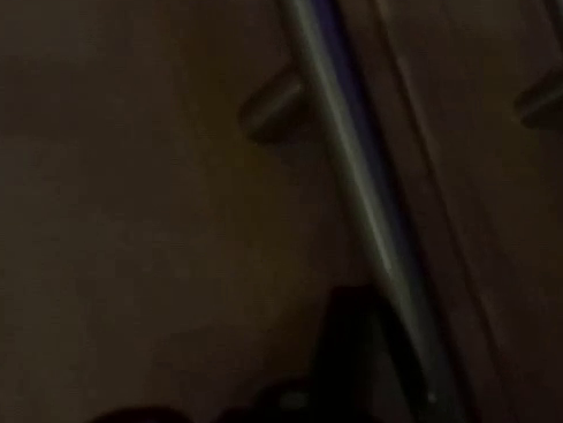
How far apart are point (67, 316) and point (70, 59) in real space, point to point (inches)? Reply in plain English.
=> Going straight from point (67, 316) to point (70, 59) covers 1.9in.
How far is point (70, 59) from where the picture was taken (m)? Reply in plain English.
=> Seen from the camera, point (70, 59) lies at a depth of 0.163m.
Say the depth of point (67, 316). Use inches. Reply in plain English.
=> Measured from the camera, point (67, 316) is 5.8in away.
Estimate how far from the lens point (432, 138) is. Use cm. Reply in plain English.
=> From where the picture was taken, point (432, 138) is about 20.7cm away.
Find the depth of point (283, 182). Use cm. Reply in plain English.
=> In this image, the depth of point (283, 182) is roughly 17.8cm.
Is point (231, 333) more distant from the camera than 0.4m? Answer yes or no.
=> No.
